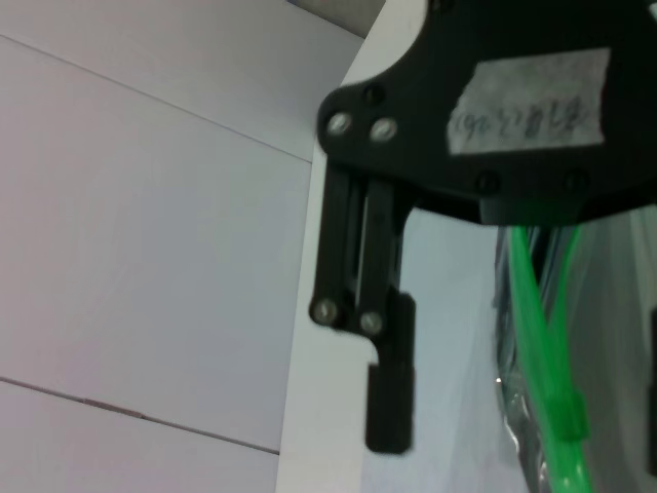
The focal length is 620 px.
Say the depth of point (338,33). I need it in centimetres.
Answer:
104.6 cm.
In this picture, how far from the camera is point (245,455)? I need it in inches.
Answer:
20.5 in.
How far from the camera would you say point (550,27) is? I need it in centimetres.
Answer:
11.8 cm.
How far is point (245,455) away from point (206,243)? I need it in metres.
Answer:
0.221 m.
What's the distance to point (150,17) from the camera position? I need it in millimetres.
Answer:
825 mm.
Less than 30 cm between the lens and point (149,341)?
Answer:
Nope.
